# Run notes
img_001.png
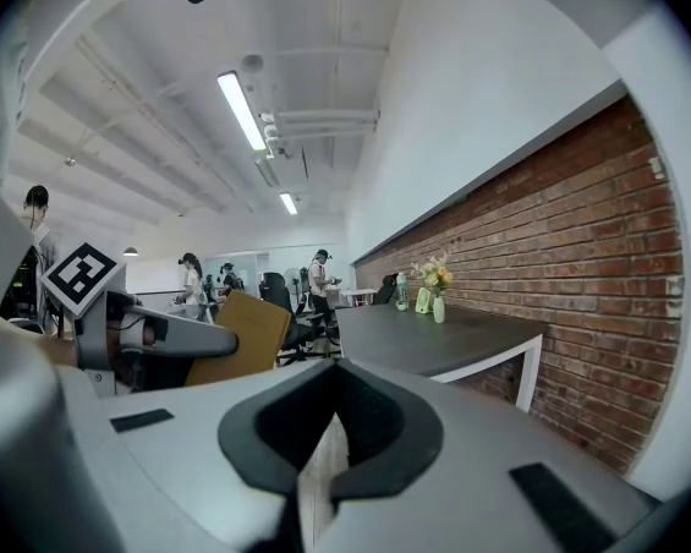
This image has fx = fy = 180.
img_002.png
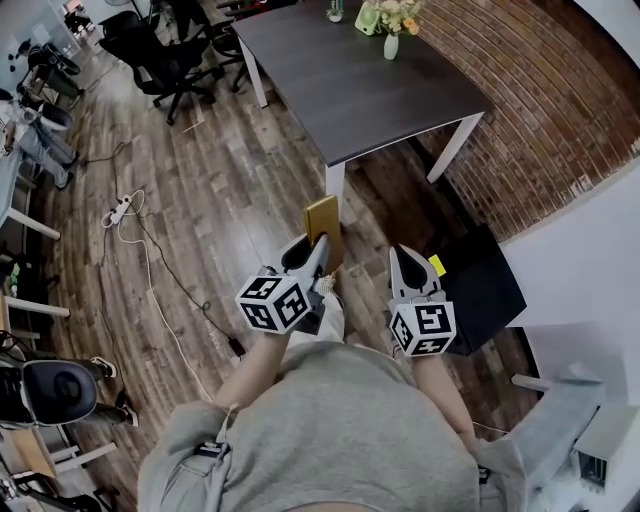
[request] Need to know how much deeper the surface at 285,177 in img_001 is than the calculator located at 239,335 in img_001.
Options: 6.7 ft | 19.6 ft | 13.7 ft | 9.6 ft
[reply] 9.6 ft
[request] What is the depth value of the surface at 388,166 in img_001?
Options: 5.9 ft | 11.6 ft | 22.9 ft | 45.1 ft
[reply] 5.9 ft
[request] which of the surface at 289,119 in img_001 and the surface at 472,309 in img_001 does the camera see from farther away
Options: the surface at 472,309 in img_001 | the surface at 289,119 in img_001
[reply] the surface at 289,119 in img_001
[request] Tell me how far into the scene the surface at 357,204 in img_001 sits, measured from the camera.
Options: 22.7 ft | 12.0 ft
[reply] 12.0 ft
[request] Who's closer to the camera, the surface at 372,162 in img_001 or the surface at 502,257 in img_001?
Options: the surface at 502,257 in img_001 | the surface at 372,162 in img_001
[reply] the surface at 502,257 in img_001
